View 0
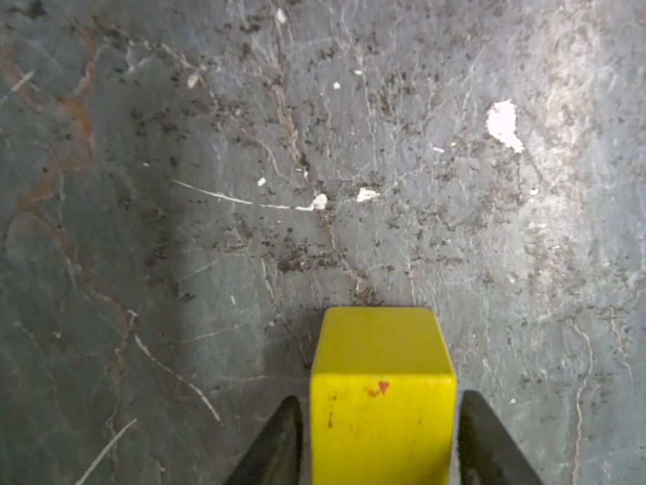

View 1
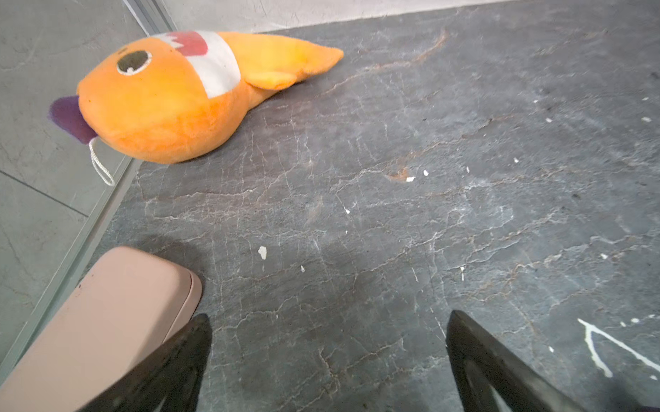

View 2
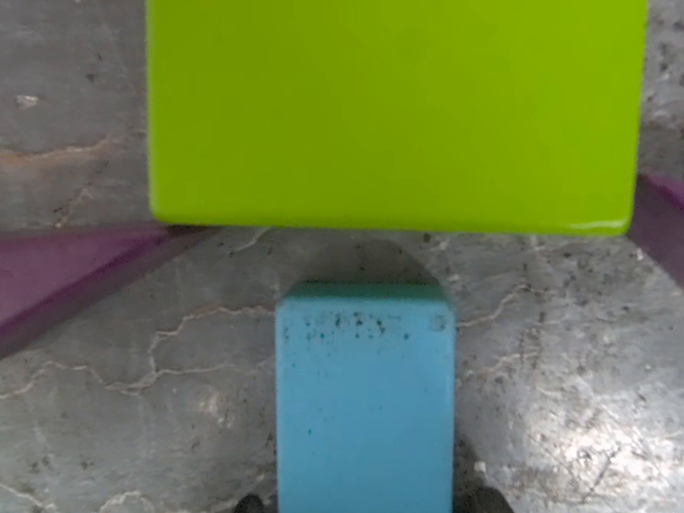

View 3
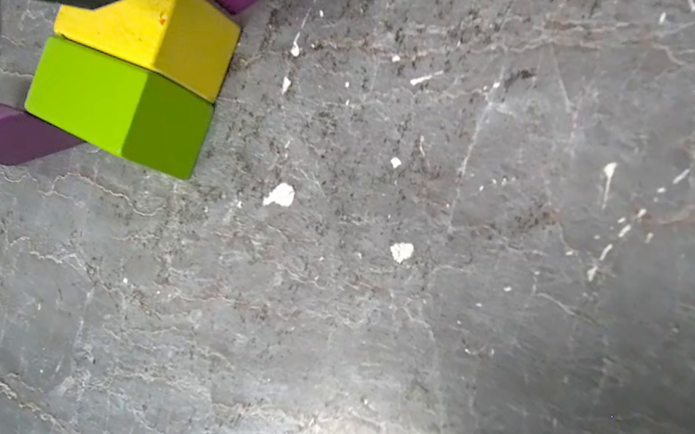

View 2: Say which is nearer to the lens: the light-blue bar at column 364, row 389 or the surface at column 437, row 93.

The surface at column 437, row 93

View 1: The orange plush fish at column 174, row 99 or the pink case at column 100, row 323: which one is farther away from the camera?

The orange plush fish

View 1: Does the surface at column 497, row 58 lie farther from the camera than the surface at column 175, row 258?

Yes

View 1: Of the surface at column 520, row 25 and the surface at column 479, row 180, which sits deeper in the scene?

The surface at column 520, row 25

